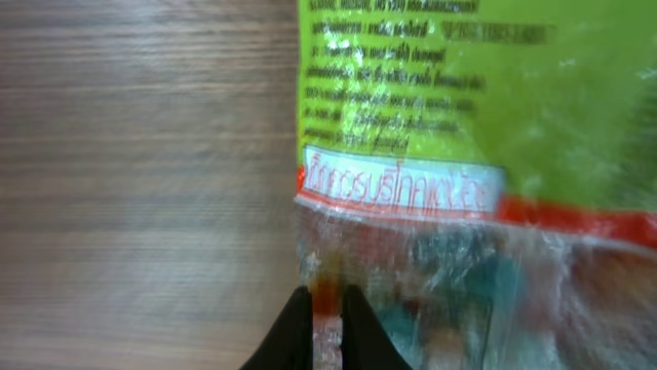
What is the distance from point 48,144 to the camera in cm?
10.8

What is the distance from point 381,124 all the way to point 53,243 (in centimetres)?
12.5

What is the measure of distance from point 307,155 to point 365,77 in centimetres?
2.8

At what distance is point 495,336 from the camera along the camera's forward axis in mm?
114

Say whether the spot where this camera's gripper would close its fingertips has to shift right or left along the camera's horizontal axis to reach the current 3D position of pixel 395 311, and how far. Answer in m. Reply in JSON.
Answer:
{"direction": "right", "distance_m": 0.023}

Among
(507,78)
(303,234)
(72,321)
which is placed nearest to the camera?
(507,78)

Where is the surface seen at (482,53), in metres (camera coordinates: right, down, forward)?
(0.040, -0.035, 0.087)

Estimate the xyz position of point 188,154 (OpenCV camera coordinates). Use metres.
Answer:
(-0.045, -0.010, 0.106)

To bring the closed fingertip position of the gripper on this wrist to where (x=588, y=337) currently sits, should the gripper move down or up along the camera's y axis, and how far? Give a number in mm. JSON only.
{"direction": "down", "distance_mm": 18}

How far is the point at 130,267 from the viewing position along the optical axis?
12.3 cm

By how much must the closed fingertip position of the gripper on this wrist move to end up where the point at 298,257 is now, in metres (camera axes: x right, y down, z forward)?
(-0.010, -0.009, 0.022)

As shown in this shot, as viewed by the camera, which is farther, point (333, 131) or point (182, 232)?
point (182, 232)

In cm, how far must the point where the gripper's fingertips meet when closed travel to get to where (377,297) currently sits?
2.2

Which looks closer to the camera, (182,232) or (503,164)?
(503,164)

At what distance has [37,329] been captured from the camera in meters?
0.137

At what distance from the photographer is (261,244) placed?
0.116m

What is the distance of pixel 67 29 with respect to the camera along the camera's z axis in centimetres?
9.6

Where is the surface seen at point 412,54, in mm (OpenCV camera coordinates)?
(22, -35, 88)

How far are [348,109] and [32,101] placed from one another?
9.9cm

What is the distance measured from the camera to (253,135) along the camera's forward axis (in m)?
0.103

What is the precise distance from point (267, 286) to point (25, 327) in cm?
10.7

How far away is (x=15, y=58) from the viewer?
0.326 feet

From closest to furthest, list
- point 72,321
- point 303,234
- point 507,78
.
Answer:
point 507,78 < point 303,234 < point 72,321

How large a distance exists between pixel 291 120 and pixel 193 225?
51 millimetres

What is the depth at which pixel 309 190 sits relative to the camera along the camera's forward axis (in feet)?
0.339

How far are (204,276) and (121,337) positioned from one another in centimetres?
5.1
